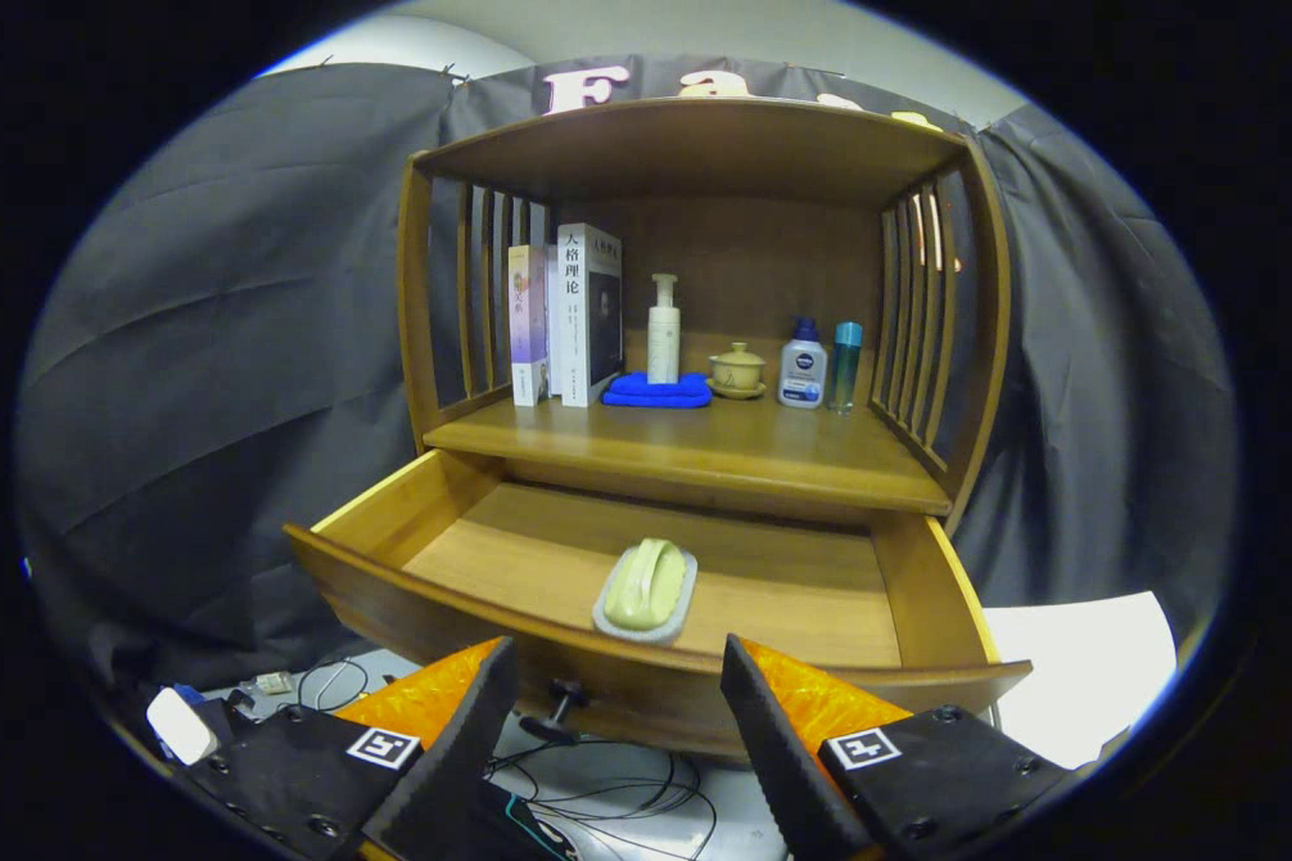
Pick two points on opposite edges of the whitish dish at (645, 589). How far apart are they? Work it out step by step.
Physical size ≈ 7.5 cm
Opposite edges: (608, 578), (690, 603)
Size in the image = √((690 - 608)² + (603 - 578)²) = 86 px
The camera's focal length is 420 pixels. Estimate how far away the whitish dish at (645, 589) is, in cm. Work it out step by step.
Depth = focal length · physical size / size in the image = 420 · 7.5 / 86 = 36.6 cm
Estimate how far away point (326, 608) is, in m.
0.778
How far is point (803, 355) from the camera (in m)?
0.497
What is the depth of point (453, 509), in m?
0.465
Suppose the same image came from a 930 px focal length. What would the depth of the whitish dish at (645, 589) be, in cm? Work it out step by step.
Depth = focal length · physical size / size in the image = 930 · 7.5 / 86 = 81.1 cm
